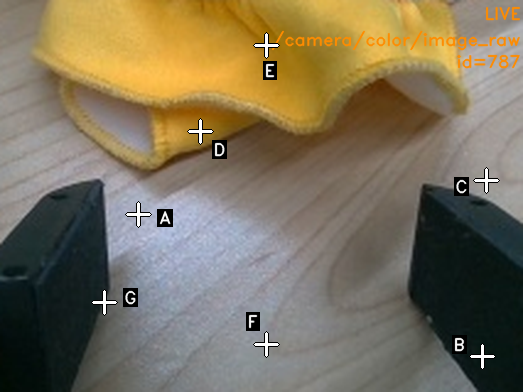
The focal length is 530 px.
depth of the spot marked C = 0.125 m
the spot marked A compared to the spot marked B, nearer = the spot marked B
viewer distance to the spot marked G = 0.103 m
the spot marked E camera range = 0.113 m
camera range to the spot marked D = 0.114 m
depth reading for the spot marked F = 0.102 m
